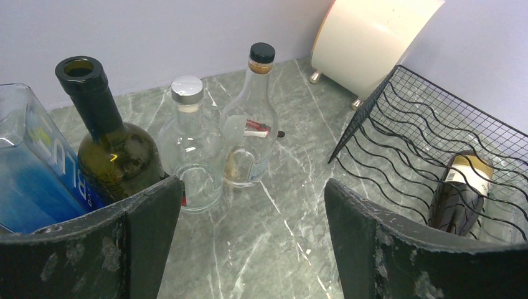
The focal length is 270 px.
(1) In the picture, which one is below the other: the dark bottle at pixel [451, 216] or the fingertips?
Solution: The dark bottle at pixel [451, 216]
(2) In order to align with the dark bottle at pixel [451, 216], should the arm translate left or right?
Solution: Right
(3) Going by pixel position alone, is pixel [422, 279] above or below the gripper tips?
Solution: Below
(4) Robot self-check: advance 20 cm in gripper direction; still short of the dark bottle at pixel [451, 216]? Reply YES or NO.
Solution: NO
